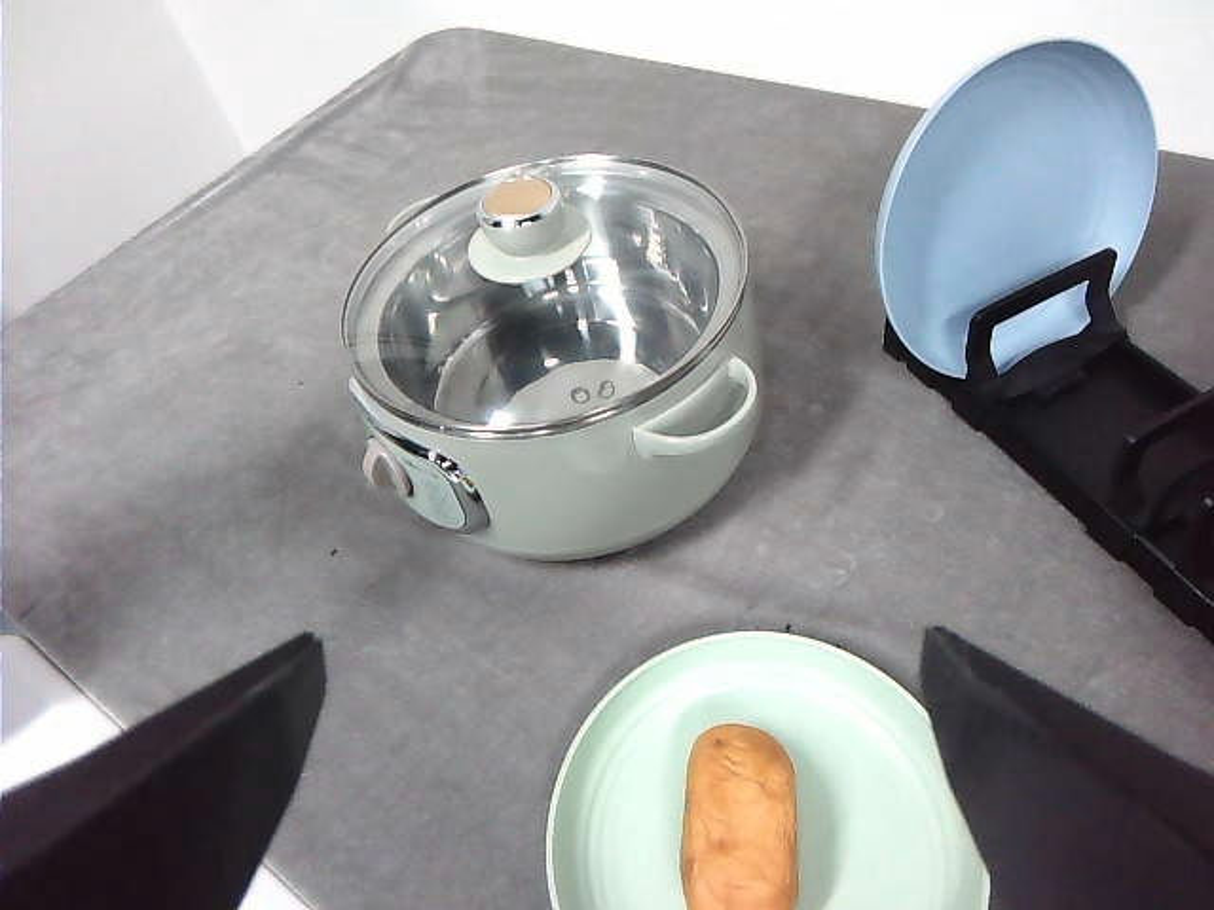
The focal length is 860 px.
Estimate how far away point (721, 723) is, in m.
0.42
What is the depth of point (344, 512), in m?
0.59
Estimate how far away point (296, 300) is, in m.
0.75
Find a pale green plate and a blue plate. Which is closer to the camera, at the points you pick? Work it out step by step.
Pale green plate: at (886, 842), depth ≈ 40.2 cm
Blue plate: at (1021, 175), depth ≈ 52.6 cm
Compare the depths: 40.2 < 52.6
Answer: pale green plate
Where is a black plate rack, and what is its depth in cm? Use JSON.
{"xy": [1131, 474], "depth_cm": 46.0}
